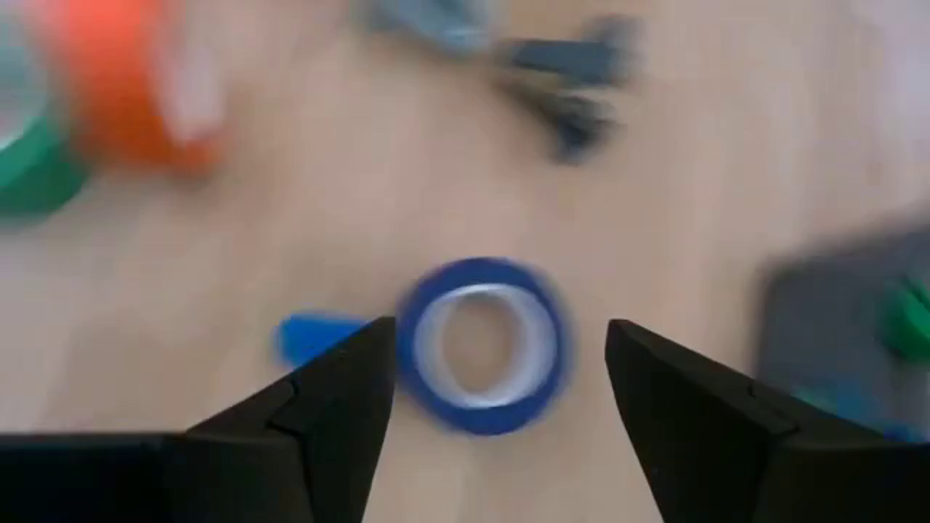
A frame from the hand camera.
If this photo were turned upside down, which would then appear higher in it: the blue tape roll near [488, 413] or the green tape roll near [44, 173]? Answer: the blue tape roll
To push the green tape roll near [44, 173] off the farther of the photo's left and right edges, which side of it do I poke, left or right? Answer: left
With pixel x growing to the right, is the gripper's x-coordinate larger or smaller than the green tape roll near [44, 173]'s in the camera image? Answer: larger
